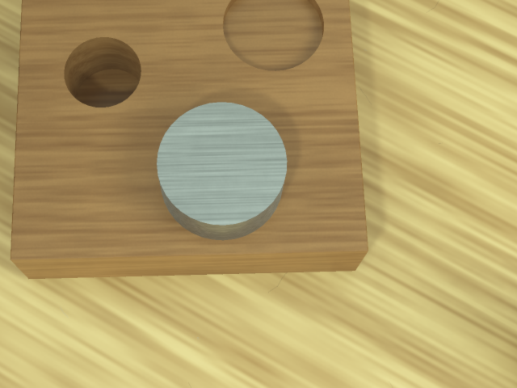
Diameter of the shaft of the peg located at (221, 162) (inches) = 2.2 in
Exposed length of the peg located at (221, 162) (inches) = 1.0 in
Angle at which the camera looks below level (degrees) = 72°
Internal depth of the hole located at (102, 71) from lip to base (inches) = 1.4 in
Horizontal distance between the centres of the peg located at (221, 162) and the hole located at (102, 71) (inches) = 3.0 in
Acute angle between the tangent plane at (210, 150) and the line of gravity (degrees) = 90°
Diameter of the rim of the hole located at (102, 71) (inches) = 1.4 in
